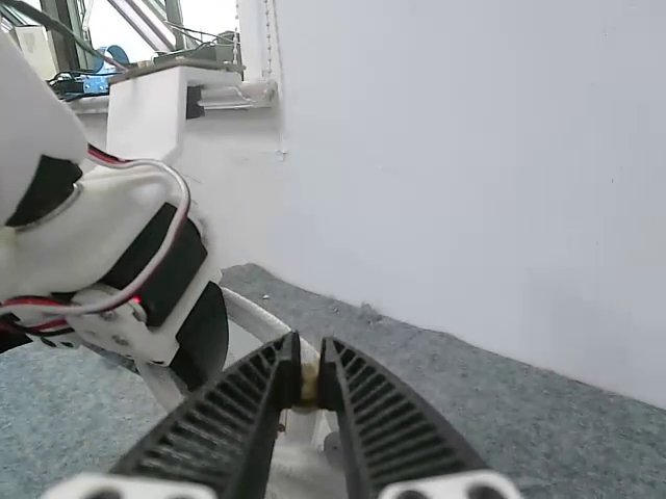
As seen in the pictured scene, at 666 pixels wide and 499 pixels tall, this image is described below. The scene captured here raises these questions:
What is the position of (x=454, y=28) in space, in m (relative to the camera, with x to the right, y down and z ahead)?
(0.100, -0.201, 0.426)

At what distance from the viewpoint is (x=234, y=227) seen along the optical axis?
2.490 ft

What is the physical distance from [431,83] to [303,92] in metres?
0.184

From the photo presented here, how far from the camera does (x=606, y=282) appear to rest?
38.9 centimetres

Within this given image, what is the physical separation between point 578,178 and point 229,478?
0.385 meters

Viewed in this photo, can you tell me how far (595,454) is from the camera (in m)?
0.311

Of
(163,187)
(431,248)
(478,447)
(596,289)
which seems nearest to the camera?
(163,187)

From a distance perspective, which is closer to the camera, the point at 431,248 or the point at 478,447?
the point at 478,447

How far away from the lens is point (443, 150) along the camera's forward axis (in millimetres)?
463

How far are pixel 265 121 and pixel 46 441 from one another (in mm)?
442

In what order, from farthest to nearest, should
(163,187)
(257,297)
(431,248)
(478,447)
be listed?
(257,297) > (431,248) > (478,447) > (163,187)

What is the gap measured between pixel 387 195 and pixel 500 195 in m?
0.132

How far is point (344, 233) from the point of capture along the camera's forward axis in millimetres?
587

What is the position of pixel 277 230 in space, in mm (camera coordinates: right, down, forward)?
(-97, -29, 681)

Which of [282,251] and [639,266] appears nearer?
[639,266]

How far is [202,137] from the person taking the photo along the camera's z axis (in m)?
0.756

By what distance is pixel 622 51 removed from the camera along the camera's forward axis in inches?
13.45

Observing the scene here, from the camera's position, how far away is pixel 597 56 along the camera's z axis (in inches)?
13.92

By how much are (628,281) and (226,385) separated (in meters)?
0.374

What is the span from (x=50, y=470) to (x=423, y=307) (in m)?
0.367

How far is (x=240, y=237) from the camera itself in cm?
75.4

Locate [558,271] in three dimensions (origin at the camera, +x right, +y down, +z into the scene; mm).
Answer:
(189, 19, 415)

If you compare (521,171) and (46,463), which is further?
(521,171)
